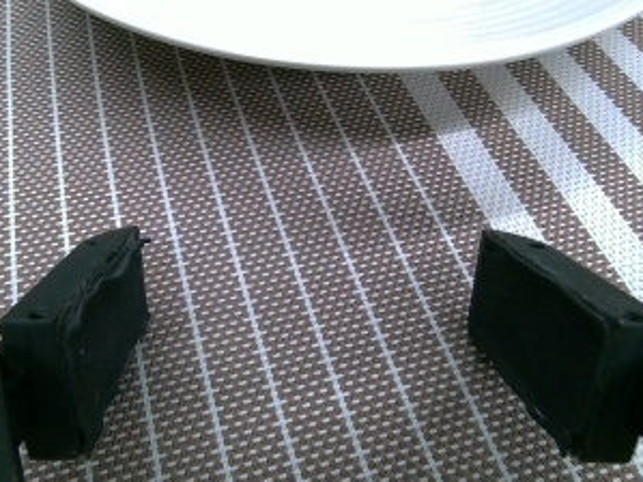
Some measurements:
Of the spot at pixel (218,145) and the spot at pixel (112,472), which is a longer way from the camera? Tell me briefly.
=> The spot at pixel (218,145) is further.
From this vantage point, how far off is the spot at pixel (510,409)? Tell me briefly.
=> The depth is 99 mm.
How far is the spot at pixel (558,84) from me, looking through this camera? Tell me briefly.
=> 149 mm or so.
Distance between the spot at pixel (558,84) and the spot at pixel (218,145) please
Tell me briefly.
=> About 104 mm apart.
